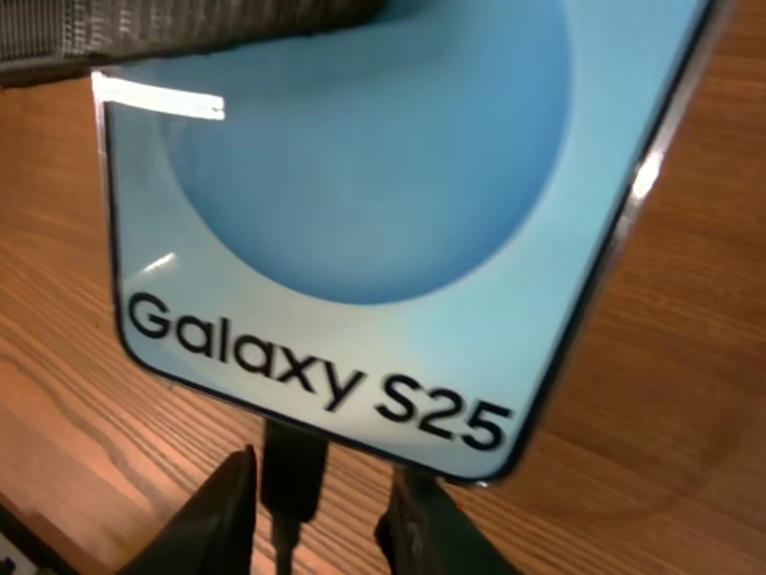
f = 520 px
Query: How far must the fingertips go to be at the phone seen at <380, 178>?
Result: 2.3 inches.
